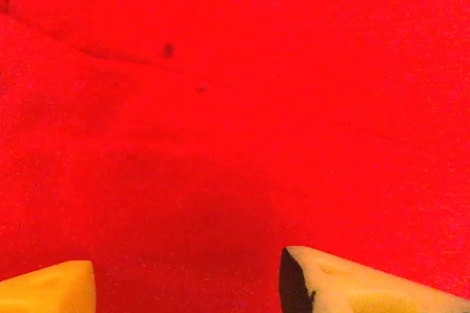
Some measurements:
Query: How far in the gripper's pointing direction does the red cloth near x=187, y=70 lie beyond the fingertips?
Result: 27 millimetres
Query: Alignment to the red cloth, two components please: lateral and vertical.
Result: 0 millimetres to the right, 38 millimetres up
